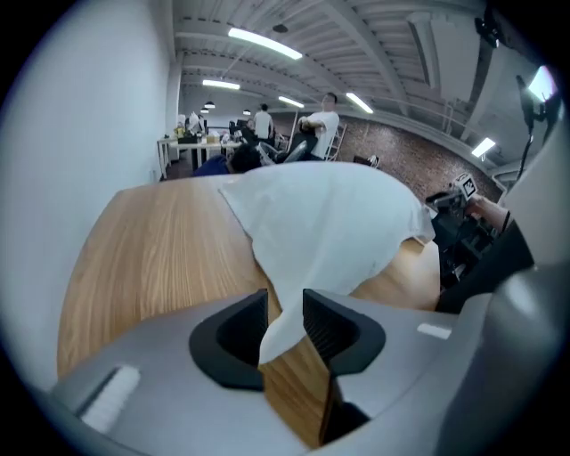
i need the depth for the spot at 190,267 17.8 centimeters
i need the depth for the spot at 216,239 23.5 centimeters
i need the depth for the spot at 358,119 398.7 centimeters
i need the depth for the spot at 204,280 16.7 centimeters
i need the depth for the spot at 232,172 100.1 centimeters
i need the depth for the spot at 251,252 22.8 centimeters
